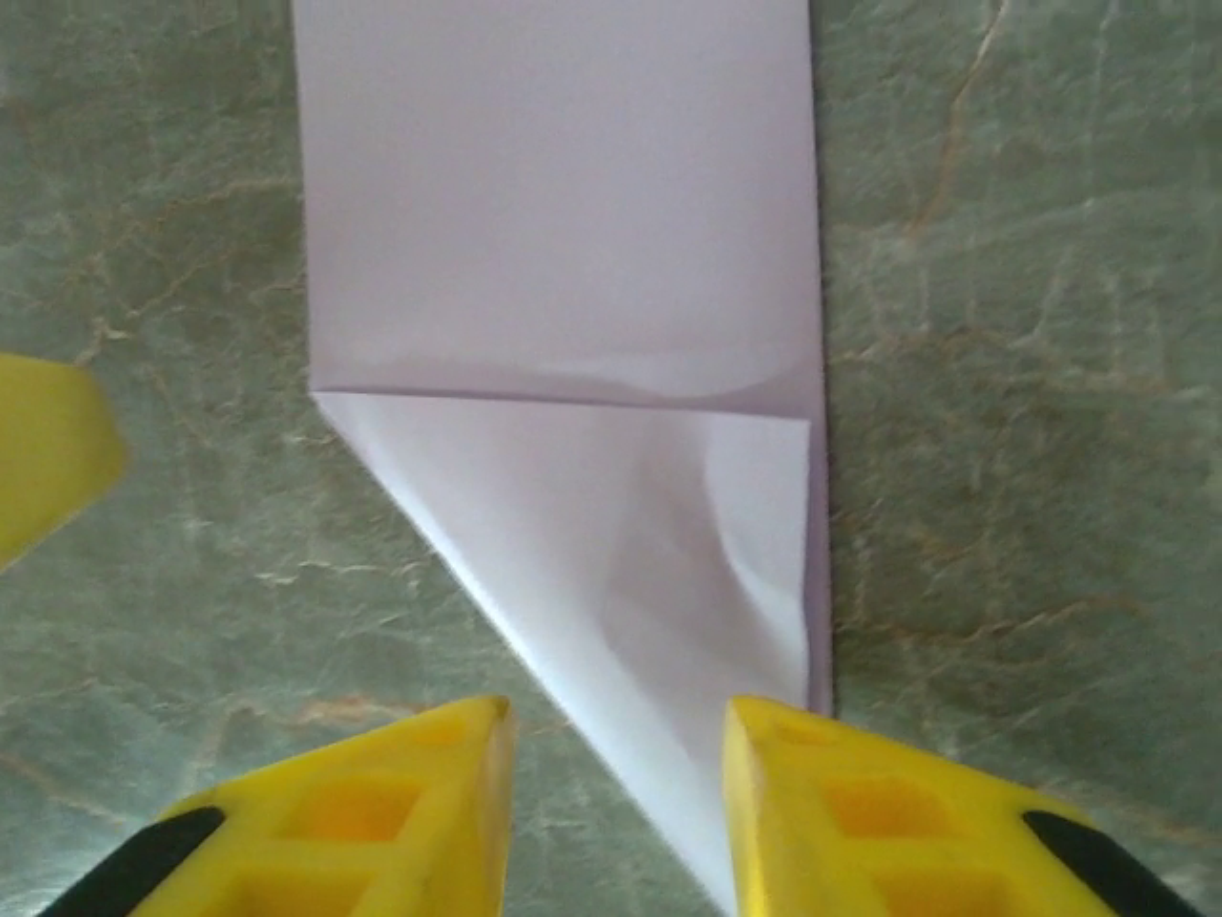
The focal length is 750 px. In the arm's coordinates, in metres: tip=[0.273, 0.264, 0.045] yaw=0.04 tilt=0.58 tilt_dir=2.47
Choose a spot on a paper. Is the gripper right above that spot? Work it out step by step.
Paper: at (566, 354)
Going straight down, the gripper lands at: (702, 658)
Error right in the image ~ -0.023 m
Error up in the image ~ 0.049 m
Image right, in the arm's axes = (cos(yaw), sin(yaw)) = (cos(0.04), sin(0.04)) = (0.999, 0.040)
Image up, in the arm's axes = (-sin(yaw), cos(yaw)) = (-0.040, 0.999)
Move = error right * image right + error up * image up = -0.023 * (0.999, 0.040) + 0.049 * (-0.040, 0.999) = (-0.025, 0.048) m
New position = tip + move = (0.273, 0.264) + (-0.025, 0.048) = (0.248, 0.312) m
Length of the move = sqrt((-0.025)**2 + 0.048**2) = 0.054 m
Lined up (within 0.02 m)? 0.054 >= 0.02, so no
